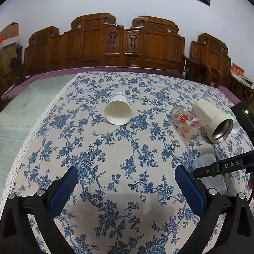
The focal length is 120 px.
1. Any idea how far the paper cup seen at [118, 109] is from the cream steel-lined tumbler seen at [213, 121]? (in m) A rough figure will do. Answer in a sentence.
A straight line from the paper cup seen at [118, 109] to the cream steel-lined tumbler seen at [213, 121] would be 0.25 metres long.
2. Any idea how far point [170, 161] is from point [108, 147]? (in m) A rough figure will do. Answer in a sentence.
A straight line from point [170, 161] to point [108, 147] would be 0.14 metres long.
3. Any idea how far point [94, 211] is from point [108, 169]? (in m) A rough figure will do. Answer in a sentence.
A straight line from point [94, 211] to point [108, 169] would be 0.09 metres long.
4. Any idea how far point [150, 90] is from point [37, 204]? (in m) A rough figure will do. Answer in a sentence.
A straight line from point [150, 90] to point [37, 204] would be 0.51 metres long.
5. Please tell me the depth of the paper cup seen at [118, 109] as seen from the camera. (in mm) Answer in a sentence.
The paper cup seen at [118, 109] appears at a camera distance of 294 millimetres.
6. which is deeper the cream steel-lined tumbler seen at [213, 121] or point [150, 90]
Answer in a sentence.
Of the cream steel-lined tumbler seen at [213, 121] and point [150, 90], the more remote from the camera is point [150, 90].
